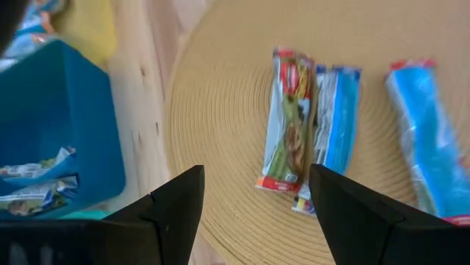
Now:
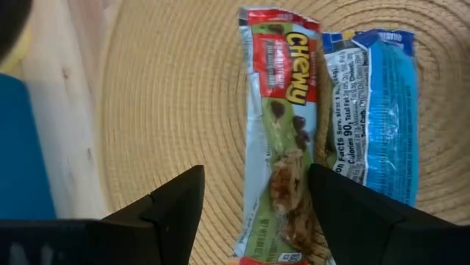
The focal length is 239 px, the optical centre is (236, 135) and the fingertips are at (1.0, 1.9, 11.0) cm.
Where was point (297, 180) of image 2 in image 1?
[298, 136]
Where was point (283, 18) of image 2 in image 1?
[296, 56]
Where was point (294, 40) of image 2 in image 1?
[301, 67]
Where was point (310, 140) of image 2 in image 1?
[305, 117]
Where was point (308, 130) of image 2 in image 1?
[304, 112]
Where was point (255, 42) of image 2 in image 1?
[281, 66]
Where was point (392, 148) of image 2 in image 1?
[343, 125]
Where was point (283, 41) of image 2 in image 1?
[295, 67]
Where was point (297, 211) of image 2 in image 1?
[297, 151]
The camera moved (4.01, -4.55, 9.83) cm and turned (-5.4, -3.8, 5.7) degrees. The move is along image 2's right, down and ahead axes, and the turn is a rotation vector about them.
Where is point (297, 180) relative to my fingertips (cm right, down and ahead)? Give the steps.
Match in image 1: (298, 136)
Lens distortion: small
With the camera's turn undone = (298, 136) rotated by (5.4, 3.8, -5.7) degrees = (314, 106)
Parallax in y = 106 - 180 = -74 px
Pixels from centre = 106 - 135 = -29 px
Depth = (focal length * move down - pixels from centre * move ahead) / parallax = (239 * (-4.55) - (-29) * 9.83) / (-74) = (-1087.45 - (-285.07)) / (-74) = -802.38 / (-74) = 10.8 cm
Right of the camera = (x - centre x) * depth / focal length = (297 - 236) * 10.8 / 239 = 2.8 cm
Down from the camera = (y - centre y) * depth / focal length = (180 - 135) * 10.8 / 239 = 2.0 cm
Offset = (right, down, depth) - fingertips = (2.8, 2.0, 10.8) - (1.0, 1.9, 11.0) = (1.8, 0.1, -0.2) cm
Is that point where the fingertips would close? yes
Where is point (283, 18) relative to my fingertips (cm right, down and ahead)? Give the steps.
Match in image 1: (296, 56)
Lens distortion: small
With the camera's turn undone = (296, 56) rotated by (5.4, 3.8, -5.7) degrees = (306, 22)
Parallax in x = 306 - 283 = 23 px
Pixels from centre = 306 - 236 = 70 px
Depth = (focal length * move right - pixels from centre * move ahead) / parallax = (239 * 4.01 - 70 * 9.83) / 23 = (958.39 - 688.1) / 23 = 270.29 / 23 = 11.8 cm
Right of the camera = (x - centre x) * depth / focal length = (283 - 236) * 11.8 / 239 = 2.3 cm
Down from the camera = (y - centre y) * depth / focal length = (18 - 135) * 11.8 / 239 = -5.8 cm
Offset = (right, down, depth) - fingertips = (2.3, -5.8, 11.8) - (1.0, 1.9, 11.0) = (1.3, -7.7, 0.8) cm
Is that point where the fingertips would close? no
